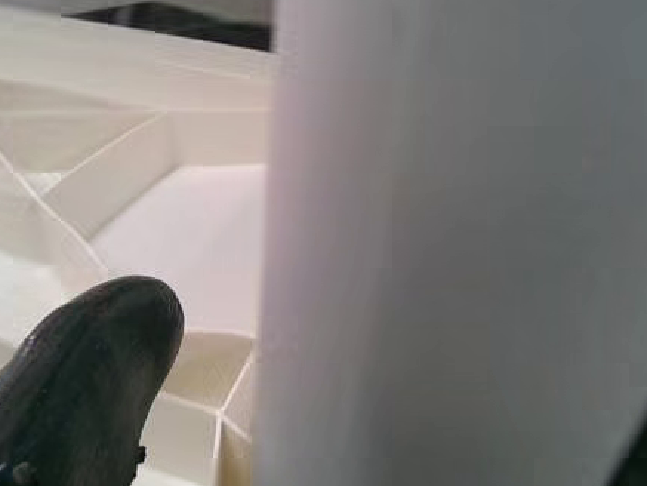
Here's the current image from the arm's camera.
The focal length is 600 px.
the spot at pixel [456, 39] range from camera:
6.7 centimeters.
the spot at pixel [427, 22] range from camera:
7.1 centimeters.
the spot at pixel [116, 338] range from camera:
7.5 centimeters.
